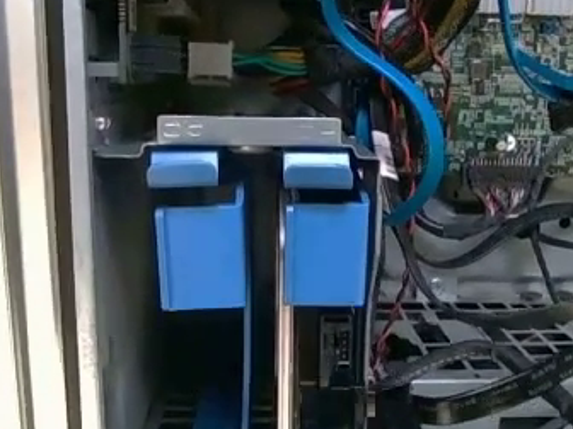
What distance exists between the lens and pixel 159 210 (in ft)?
0.533

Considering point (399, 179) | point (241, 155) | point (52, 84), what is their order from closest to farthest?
point (52, 84) → point (241, 155) → point (399, 179)

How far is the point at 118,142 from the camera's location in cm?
16.5

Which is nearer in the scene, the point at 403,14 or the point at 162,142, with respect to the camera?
the point at 162,142

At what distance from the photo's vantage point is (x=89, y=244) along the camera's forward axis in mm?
152

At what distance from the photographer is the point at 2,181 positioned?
0.315m

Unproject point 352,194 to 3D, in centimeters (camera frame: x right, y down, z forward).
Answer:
(1.6, -0.5, 16.7)

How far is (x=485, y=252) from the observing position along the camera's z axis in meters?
0.319

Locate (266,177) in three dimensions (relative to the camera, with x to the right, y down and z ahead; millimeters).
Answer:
(-5, -9, 174)

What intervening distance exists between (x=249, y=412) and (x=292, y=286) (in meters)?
0.069

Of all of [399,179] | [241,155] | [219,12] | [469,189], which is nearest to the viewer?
[241,155]

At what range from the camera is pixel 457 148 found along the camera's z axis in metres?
0.301

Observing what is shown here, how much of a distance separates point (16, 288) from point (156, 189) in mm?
194

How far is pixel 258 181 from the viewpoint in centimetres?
17.5

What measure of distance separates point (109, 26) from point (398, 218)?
0.348 ft

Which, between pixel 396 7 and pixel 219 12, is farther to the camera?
pixel 219 12

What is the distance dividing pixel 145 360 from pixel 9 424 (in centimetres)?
14.4

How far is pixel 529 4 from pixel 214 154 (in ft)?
0.623

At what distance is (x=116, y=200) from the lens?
171 mm

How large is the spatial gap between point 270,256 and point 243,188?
0.074ft

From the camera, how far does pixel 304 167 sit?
16.0cm

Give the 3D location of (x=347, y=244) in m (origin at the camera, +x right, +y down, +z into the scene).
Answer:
(0.015, 0.007, 0.167)

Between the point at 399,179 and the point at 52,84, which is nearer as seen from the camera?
the point at 52,84
